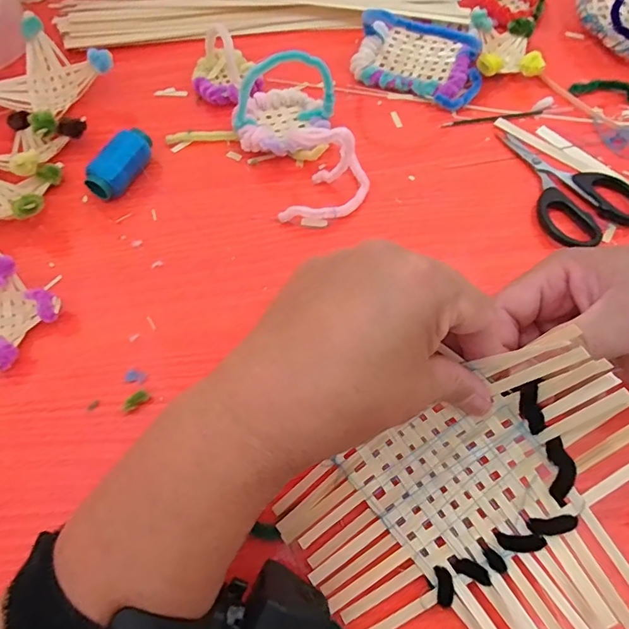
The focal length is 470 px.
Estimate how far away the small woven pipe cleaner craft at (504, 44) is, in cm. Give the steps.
Endpoints: (476, 61), (544, 60)
Actual size ≈ 5.5 cm
Size in pixels = sqrt((544 - 476)^2 + (61 - 60)^2) = 68 px
Distance from the camera = focal length * actual size / size in pixels = 470 * 5.5 / 68 = 38.0 cm
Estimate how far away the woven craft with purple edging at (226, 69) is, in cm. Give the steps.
Endpoints: (226, 27), (201, 98)
Actual size ≈ 5.9 cm
Size in pixels = sqrt((226 - 201)^2 + (98 - 27)^2) = 75 px
Distance from the camera = focal length * actual size / size in pixels = 470 * 5.9 / 75 = 37.0 cm
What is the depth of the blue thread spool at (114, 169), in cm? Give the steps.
Endpoints: (144, 133), (93, 194)
Actual size ≈ 5.6 cm
Size in pixels = sqrt((144 - 93)^2 + (194 - 133)^2) = 80 px
Distance from the camera = focal length * actual size / size in pixels = 470 * 5.6 / 80 = 32.9 cm
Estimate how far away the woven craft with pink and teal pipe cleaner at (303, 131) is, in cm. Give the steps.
Endpoints: (266, 58), (327, 225)
Actual size ≈ 12.3 cm
Size in pixels = sqrt((327 - 266)^2 + (225 - 58)^2) = 178 px
Distance from the camera = focal length * actual size / size in pixels = 470 * 12.3 / 178 = 32.5 cm
